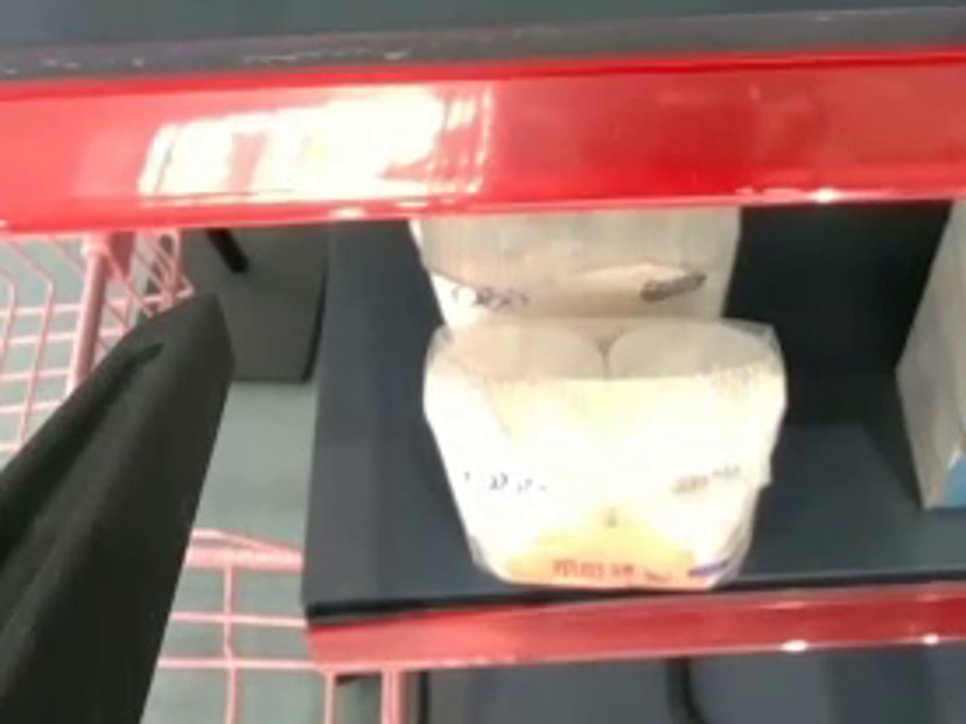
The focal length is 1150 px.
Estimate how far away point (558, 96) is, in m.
0.271
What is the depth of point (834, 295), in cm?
70.8
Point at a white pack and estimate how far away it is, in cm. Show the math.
Location: (607, 424)
Edges: (441, 451), (767, 456)
Span in pixels = √((767 - 441)² + (456 - 451)²) = 326 px
True span ≈ 14.7 cm
Distance = focal length × true span / span in pixels = 1150 × 14.7 / 326 = 51.9 cm
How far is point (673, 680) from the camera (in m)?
1.017
